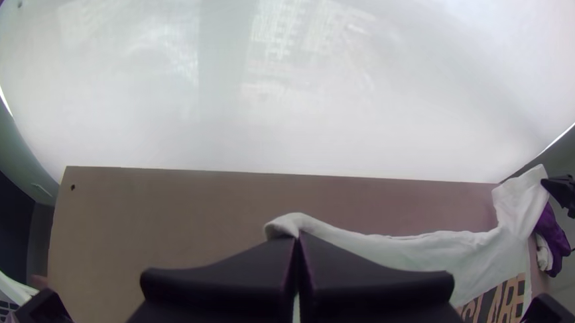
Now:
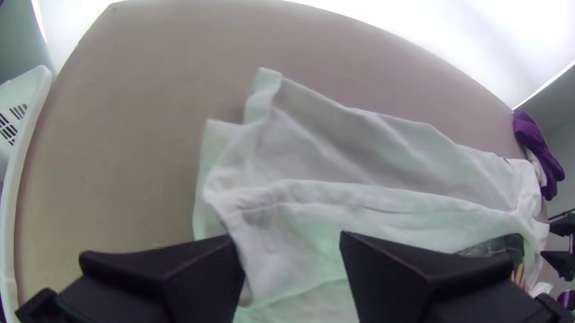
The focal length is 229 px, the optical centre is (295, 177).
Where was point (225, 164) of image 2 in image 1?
out of view
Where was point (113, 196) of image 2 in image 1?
out of view
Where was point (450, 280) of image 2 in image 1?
on the gripper
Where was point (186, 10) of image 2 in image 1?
[173, 226]
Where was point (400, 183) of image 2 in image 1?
out of view
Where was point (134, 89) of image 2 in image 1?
out of view
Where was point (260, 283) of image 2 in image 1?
out of view
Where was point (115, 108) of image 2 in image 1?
out of view
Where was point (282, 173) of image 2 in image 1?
out of view
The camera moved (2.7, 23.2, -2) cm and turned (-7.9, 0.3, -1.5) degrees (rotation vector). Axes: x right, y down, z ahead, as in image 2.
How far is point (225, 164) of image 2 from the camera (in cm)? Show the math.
Match in image 1: out of view, so can't triangulate
Depth: about 14.2 cm
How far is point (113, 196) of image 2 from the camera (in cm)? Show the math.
Match in image 1: out of view, so can't triangulate
Depth: about 12.9 cm
